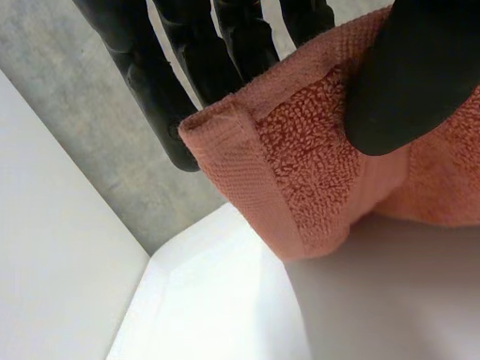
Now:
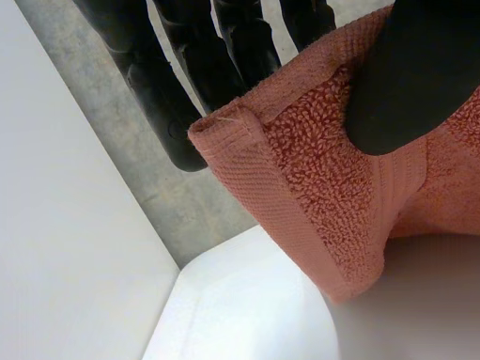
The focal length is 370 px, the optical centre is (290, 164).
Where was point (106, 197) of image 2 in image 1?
[62, 189]
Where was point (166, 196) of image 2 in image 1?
[128, 184]
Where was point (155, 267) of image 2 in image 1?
[122, 256]
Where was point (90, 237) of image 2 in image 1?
[46, 230]
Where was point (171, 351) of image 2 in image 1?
[141, 334]
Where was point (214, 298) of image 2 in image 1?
[182, 279]
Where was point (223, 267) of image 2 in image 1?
[191, 248]
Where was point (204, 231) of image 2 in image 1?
[171, 216]
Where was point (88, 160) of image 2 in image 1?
[38, 152]
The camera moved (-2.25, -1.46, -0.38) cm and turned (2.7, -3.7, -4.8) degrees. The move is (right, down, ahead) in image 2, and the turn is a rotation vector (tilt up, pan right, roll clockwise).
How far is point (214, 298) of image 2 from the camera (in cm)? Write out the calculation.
In image 1: (182, 279)
Lens distortion: small
Without the rotation = (182, 279) rotated by (-2.7, 3.7, 4.8) degrees = (196, 288)
Parallax in x = 196 - 214 = -18 px
Pixels from centre = 196 - 290 = -94 px
Depth = (focal length * move right - pixels from centre * move ahead) / parallax = (370 * (-2.25) - (-94) * (-0.38)) / (-18) = (-832.5 - 35.72) / (-18) = -868.22 / (-18) = 48.2 cm
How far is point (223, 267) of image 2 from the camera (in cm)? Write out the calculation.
In image 1: (191, 248)
Lens distortion: small
Without the rotation = (191, 248) rotated by (-2.7, 3.7, 4.8) degrees = (208, 257)
Parallax in x = 208 - 223 = -15 px
Pixels from centre = 208 - 290 = -82 px
Depth = (focal length * move right - pixels from centre * move ahead) / parallax = (370 * (-2.25) - (-82) * (-0.38)) / (-15) = (-832.5 - 31.16) / (-15) = -863.66 / (-15) = 57.6 cm
